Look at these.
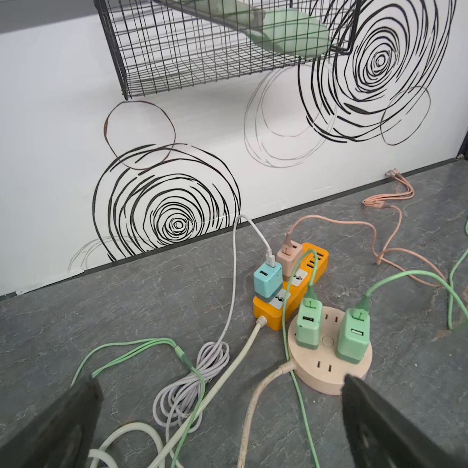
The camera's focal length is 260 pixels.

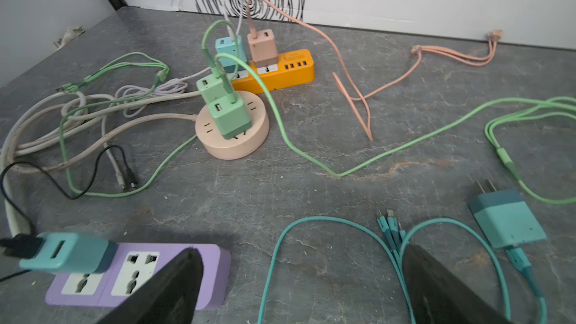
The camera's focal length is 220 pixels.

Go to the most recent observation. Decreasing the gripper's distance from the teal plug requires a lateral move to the left.
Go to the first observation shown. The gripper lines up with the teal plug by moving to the right.
